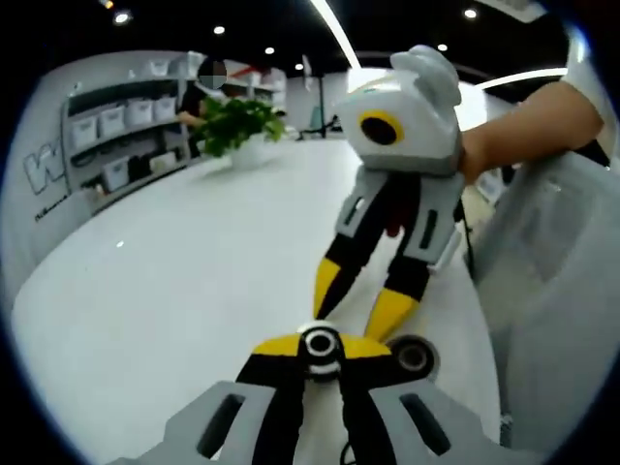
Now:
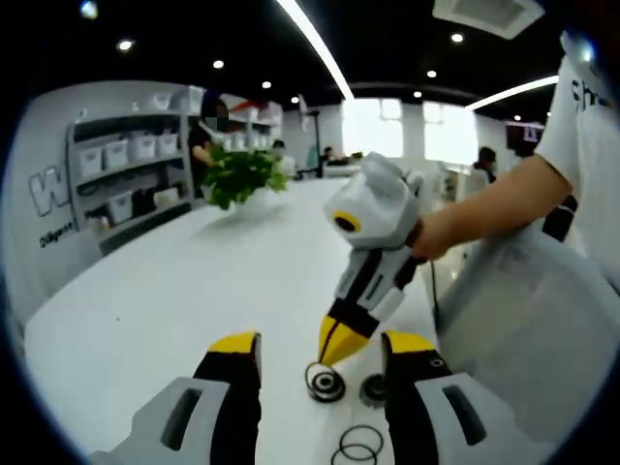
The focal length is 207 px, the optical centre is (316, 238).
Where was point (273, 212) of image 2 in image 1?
[271, 162]
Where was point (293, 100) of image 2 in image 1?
[297, 66]
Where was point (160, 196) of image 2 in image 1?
[156, 161]
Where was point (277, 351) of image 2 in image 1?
[254, 297]
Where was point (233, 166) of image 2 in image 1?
[228, 110]
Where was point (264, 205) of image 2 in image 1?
[262, 155]
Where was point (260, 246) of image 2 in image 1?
[251, 188]
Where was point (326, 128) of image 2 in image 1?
[331, 96]
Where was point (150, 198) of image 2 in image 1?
[146, 163]
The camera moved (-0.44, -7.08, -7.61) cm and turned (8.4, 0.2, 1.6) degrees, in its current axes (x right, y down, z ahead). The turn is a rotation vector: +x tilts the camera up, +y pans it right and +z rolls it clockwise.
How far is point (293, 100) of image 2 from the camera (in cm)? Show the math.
In image 1: (297, 66)
Lens distortion: too large to triangulate
Depth ~ 440.0 cm
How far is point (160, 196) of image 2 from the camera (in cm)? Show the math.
In image 1: (156, 161)
Lens distortion: too large to triangulate
Depth ~ 184.9 cm
